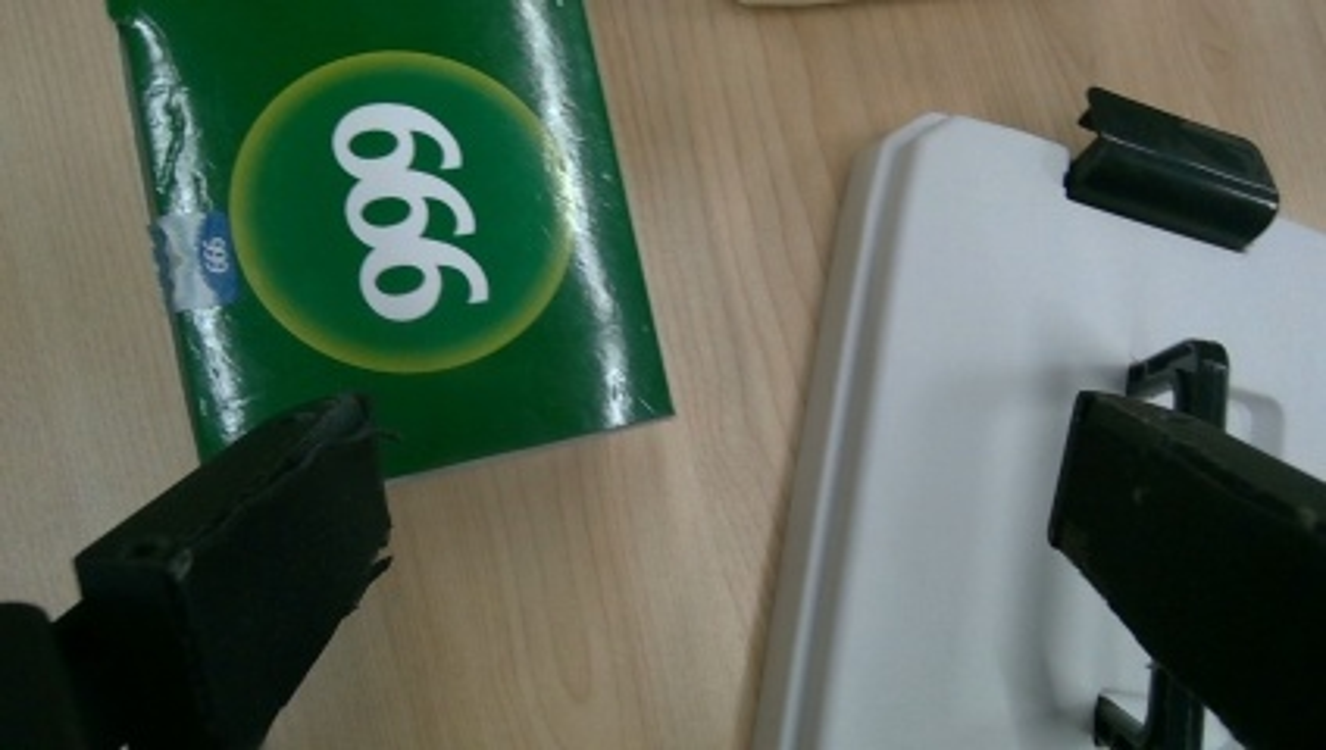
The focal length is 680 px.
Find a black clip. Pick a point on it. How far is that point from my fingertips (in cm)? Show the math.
Where the fingertips would meet: pixel (715, 414), depth: about 11.2 cm
Black clip: pixel (1168, 173), depth: about 19.8 cm
Ahead = object depth - fingertip depth = 19.8 - 11.2 = 8.6 cm
Right of the fingertips: about 14.0 cm
Down from the fingertips: about -6.6 cm
Total distance = sqrt(ahead^2 + right^2 + down^2) = sqrt(8.6^2 + 14.0^2 + (-6.6)^2) = 17.7 cm
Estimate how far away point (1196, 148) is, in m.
0.20
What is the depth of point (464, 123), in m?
0.12
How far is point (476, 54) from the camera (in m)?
0.12
